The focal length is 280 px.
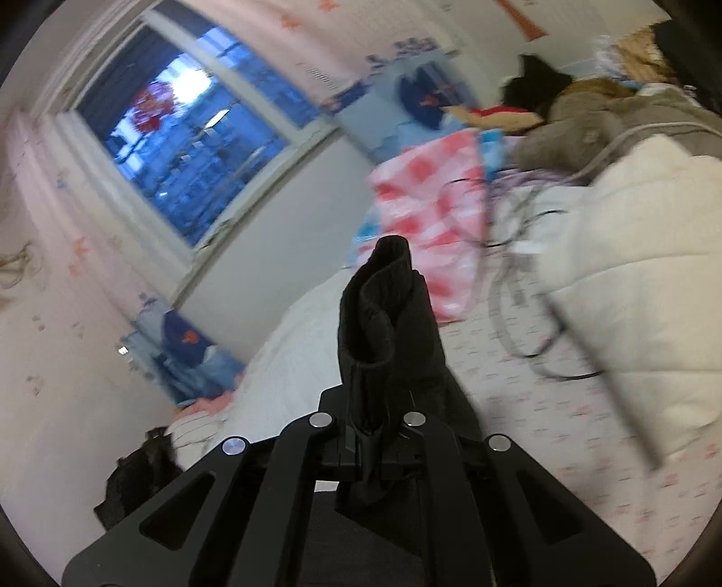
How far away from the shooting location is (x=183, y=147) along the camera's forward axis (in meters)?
0.902

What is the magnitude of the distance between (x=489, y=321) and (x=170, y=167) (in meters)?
1.302

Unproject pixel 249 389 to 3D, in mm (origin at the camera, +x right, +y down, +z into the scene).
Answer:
(-363, 322, 835)

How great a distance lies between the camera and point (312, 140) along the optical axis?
0.863 metres

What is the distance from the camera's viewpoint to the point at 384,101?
2.473 feet

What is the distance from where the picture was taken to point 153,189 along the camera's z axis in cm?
92.6

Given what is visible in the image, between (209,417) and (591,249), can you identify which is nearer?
(591,249)

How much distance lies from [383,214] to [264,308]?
0.596 metres

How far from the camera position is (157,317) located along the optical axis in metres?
0.824

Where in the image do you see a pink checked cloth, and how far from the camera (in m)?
(432, 203), 0.552 m

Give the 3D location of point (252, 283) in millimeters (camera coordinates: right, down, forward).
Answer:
(-384, -37, 962)

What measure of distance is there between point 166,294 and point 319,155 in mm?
806

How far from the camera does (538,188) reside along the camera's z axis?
1.363 feet

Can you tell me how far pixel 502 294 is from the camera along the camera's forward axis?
412mm

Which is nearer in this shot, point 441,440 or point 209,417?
point 441,440

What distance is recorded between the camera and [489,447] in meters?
0.062

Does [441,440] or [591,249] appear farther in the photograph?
[591,249]

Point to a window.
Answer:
[189,131]

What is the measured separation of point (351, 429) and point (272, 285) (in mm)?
953
